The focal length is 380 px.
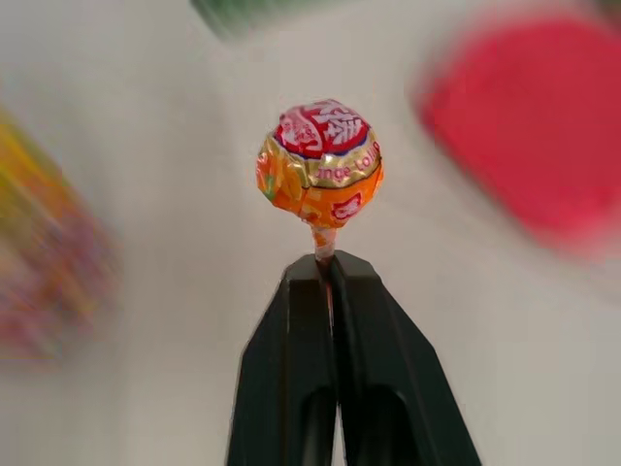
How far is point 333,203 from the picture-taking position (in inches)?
3.32

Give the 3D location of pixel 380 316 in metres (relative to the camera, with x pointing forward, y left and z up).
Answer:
(0.070, -0.014, -0.015)

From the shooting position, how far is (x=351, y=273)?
84 millimetres

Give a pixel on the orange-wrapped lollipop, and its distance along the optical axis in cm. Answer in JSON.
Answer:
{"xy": [319, 164], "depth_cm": 8.3}

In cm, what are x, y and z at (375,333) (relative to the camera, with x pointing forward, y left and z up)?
(6.6, -1.2, -1.7)

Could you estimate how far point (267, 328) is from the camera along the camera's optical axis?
6.9 cm

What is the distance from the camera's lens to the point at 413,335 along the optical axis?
0.07m

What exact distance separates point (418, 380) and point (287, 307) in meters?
0.03

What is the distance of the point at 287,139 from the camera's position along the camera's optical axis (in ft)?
0.28

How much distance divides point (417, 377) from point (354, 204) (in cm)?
3.9

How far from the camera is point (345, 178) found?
84mm

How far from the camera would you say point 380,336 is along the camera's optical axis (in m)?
0.07

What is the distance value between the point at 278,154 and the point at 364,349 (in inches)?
1.80

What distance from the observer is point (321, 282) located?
8.0 cm
